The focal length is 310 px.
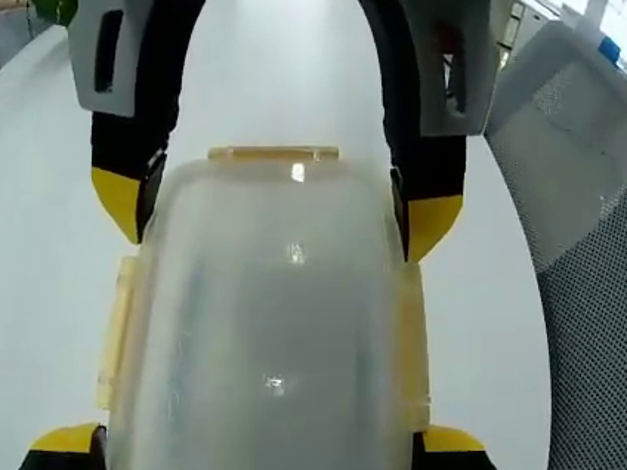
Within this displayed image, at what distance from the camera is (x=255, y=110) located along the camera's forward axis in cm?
27.8

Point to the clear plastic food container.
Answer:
(266, 368)

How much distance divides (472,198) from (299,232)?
0.155 meters

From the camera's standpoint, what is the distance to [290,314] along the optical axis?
0.160m

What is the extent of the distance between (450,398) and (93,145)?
21.6 centimetres

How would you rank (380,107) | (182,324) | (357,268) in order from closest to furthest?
1. (182,324)
2. (357,268)
3. (380,107)

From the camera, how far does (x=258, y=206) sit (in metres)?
0.186

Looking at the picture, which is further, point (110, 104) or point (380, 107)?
point (380, 107)

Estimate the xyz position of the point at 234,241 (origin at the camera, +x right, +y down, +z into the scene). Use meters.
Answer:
(-0.045, 0.003, 0.175)

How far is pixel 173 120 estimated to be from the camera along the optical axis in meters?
0.098

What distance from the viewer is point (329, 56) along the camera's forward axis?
34.7 cm

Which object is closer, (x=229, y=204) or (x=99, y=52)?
(x=99, y=52)

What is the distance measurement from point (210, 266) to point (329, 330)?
7.4 centimetres

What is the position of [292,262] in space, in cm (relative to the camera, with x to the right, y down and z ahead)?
(-1.2, 1.5, 17.4)

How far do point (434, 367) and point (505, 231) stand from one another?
5.20 inches

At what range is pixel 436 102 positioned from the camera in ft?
0.257

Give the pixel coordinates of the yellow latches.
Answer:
(117, 331)

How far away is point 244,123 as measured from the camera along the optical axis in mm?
266

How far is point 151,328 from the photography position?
0.148 meters
